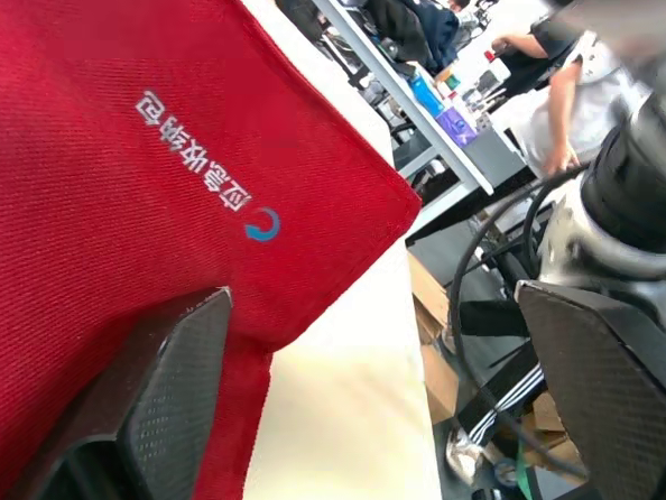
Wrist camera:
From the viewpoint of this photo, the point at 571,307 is 8 cm away.
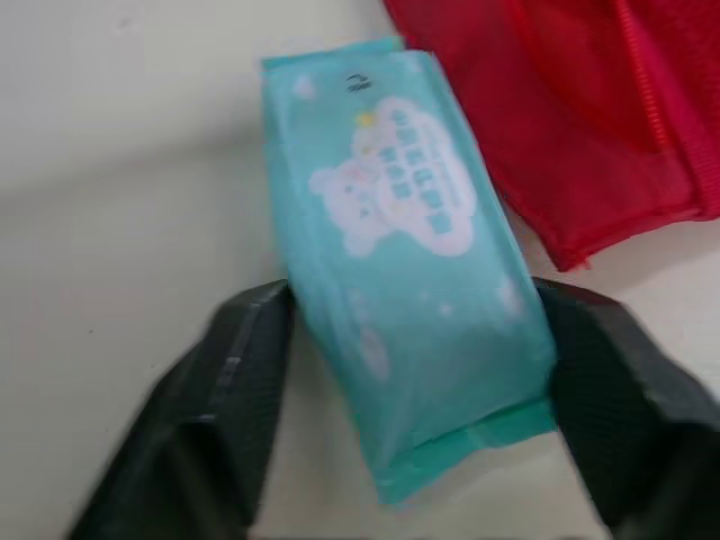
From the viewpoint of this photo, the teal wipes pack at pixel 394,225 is 9 cm away.
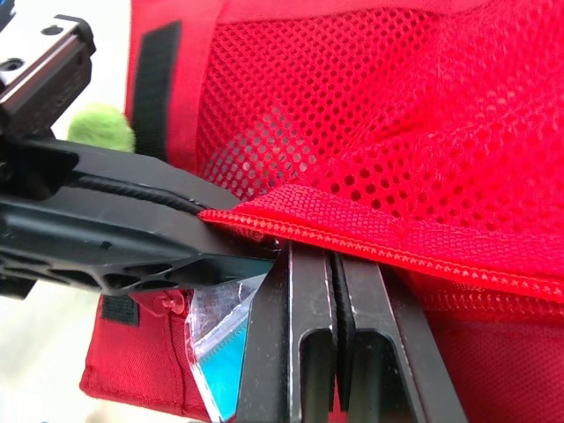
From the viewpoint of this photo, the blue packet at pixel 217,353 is 10 cm away.
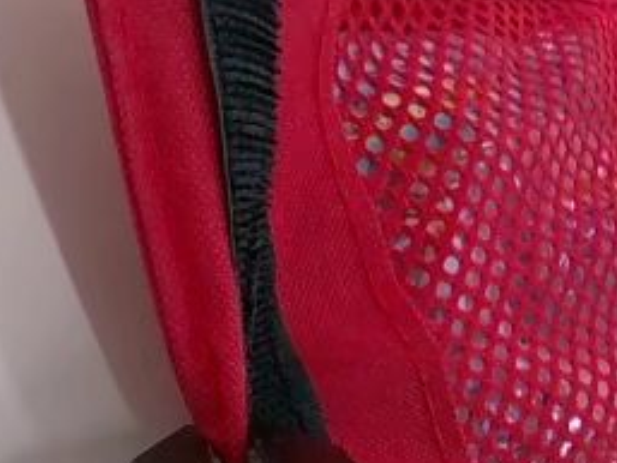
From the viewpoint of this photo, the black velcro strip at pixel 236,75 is 10 cm away.
